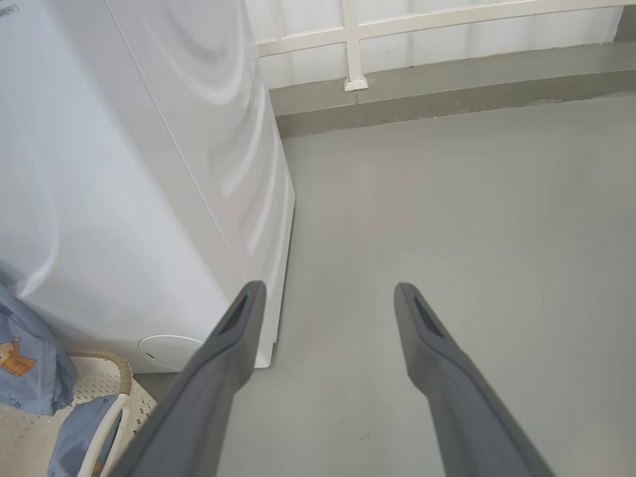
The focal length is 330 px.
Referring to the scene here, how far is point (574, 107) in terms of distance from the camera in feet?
2.83

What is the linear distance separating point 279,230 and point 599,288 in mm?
506

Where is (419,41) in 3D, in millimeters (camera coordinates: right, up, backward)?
(324, 635, -1046)

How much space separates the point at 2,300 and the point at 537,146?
39.18 inches

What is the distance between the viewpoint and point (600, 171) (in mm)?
663

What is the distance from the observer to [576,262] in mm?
519

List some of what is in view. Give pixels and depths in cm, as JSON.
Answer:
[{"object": "white railing", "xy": [354, 40], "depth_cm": 91.9}]

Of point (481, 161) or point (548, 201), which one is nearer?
point (548, 201)

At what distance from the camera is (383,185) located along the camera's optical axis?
2.508ft

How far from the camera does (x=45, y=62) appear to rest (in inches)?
7.26

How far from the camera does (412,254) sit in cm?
59.6

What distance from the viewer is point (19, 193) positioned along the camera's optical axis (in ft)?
0.89

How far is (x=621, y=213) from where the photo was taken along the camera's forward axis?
0.57 metres

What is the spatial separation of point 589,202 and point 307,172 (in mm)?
607

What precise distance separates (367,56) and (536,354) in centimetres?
99.0

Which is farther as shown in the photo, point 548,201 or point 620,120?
point 620,120

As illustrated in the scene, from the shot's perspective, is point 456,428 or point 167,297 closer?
point 456,428

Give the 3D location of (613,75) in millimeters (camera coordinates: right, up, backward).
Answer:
(794, 439, -847)
